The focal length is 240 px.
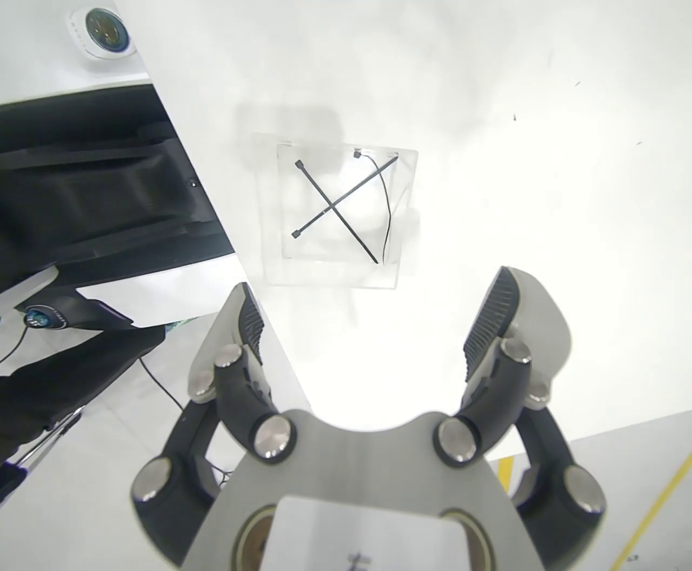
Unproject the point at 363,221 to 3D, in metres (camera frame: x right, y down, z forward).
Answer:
(-0.003, -0.037, 0.195)

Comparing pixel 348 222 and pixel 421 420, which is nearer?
pixel 421 420

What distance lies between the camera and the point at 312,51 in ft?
0.49

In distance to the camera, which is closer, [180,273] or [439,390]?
[439,390]

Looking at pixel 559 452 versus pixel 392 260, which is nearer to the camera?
pixel 559 452

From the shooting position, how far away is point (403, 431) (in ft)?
0.19

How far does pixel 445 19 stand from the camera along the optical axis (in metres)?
0.15

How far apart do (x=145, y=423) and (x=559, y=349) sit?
1678 mm

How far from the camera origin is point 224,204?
0.18 meters

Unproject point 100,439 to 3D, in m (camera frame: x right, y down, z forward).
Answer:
(-1.266, 0.820, 1.140)

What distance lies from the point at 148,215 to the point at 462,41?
61.5 centimetres

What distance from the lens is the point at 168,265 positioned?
0.51 metres

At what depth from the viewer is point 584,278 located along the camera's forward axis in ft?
0.79

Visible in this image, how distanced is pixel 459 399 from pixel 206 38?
39.4 centimetres

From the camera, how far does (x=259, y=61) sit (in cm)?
14.9

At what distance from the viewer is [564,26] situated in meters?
0.16

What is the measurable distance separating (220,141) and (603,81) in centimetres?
27.3
